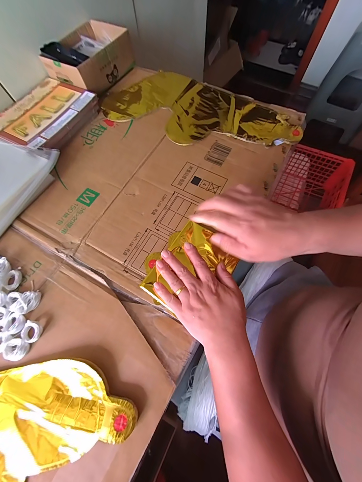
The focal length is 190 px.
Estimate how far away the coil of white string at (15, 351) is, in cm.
27.0
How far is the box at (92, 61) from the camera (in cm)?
47.6
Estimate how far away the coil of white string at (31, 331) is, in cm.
27.7
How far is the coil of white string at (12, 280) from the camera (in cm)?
30.5
